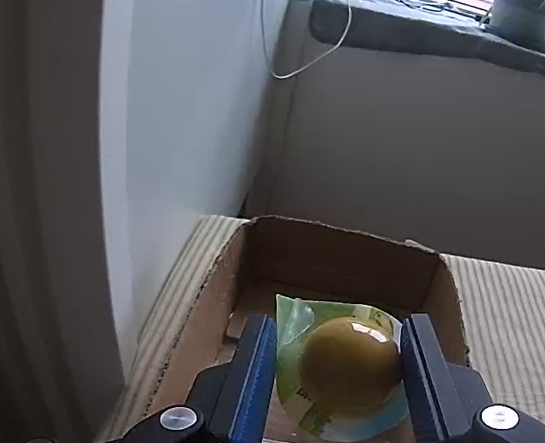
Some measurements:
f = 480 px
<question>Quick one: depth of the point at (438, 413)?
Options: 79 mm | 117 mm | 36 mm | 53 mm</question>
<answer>79 mm</answer>
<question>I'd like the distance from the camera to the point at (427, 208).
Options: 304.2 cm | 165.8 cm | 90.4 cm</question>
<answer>90.4 cm</answer>
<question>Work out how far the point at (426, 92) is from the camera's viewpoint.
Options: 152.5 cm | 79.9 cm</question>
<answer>79.9 cm</answer>
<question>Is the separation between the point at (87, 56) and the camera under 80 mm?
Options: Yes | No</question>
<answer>No</answer>
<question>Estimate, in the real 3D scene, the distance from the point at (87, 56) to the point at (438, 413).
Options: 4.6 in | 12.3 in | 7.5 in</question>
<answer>7.5 in</answer>
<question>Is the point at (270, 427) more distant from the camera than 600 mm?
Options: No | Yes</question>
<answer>No</answer>
